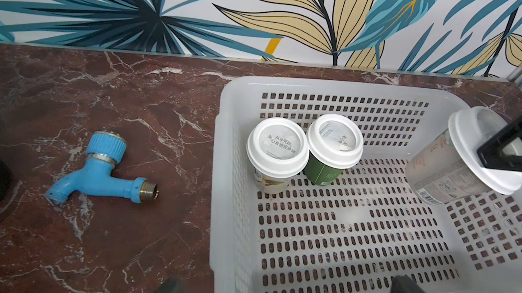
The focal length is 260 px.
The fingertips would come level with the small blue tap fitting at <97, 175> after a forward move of 18.2 centimetres.
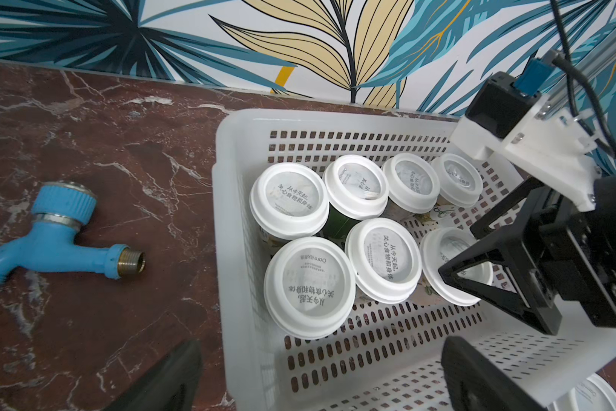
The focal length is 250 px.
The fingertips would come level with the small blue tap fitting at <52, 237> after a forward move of 11.1 centimetres.
